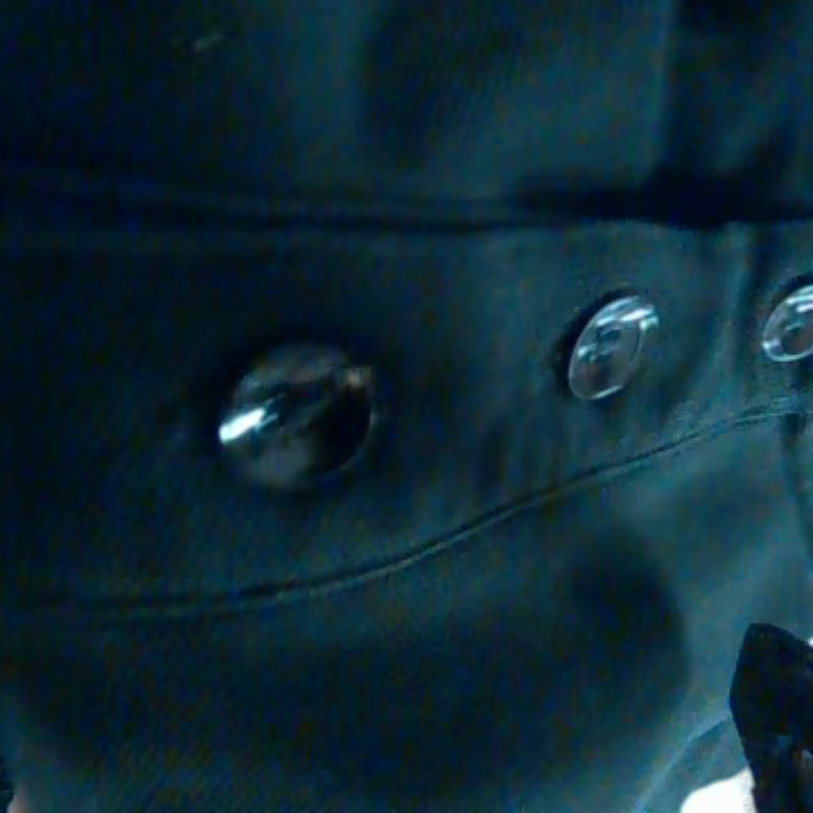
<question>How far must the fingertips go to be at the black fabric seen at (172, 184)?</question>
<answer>Approximately 67 millimeters</answer>
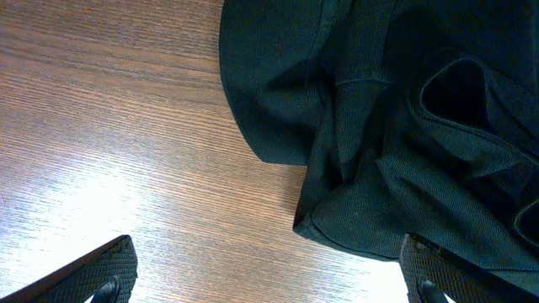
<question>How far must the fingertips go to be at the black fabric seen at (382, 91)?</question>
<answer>Approximately 109 millimeters</answer>
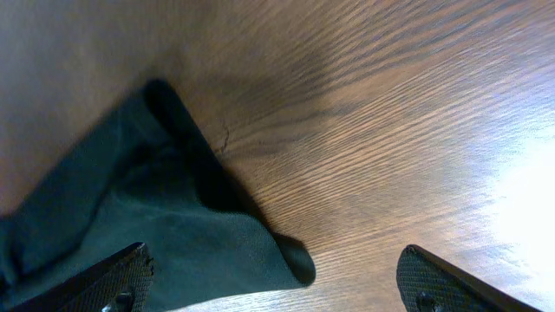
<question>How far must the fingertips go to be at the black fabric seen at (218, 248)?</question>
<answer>Approximately 106 millimeters</answer>
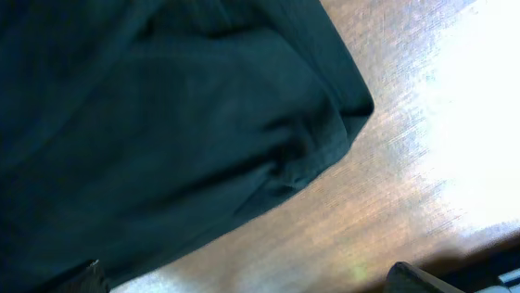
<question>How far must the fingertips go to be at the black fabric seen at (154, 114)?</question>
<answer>Approximately 160 millimeters</answer>
